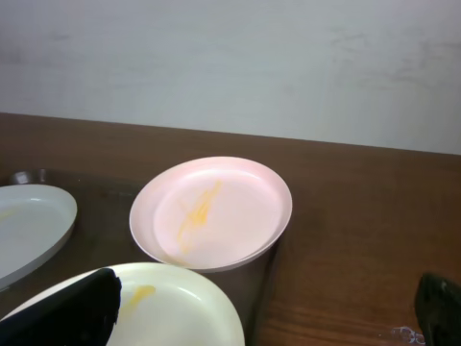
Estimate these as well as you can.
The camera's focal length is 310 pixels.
Best lateral move for the gripper to clear the plate at pixel (17,217): right.
The horizontal direction the plate at pixel (17,217) must move in the image to reach the tray at pixel (101,246) is right.
